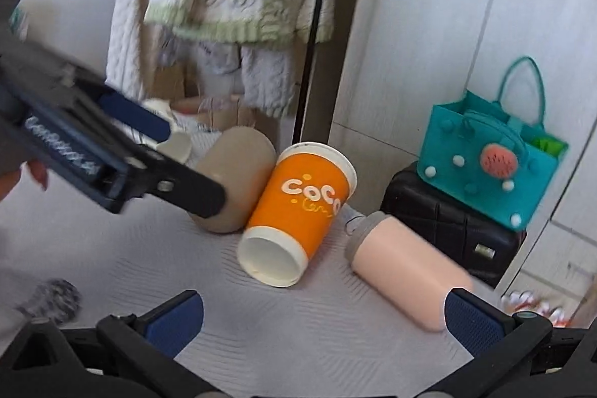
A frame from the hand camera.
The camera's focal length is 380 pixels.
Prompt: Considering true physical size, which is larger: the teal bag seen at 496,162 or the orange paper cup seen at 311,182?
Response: The teal bag.

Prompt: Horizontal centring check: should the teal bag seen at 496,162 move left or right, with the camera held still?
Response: Left.

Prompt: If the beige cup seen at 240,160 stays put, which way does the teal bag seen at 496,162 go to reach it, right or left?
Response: Left.

